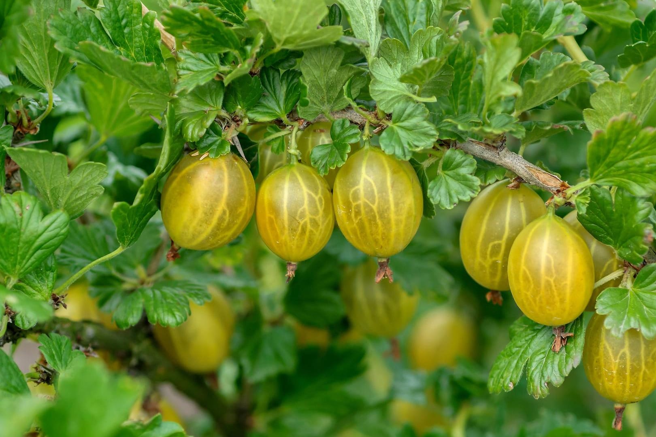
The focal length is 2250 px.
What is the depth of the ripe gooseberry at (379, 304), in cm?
60.9
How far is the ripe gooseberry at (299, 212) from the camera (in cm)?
50.2
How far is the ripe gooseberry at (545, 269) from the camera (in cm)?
49.2
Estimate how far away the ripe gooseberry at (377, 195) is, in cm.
49.8
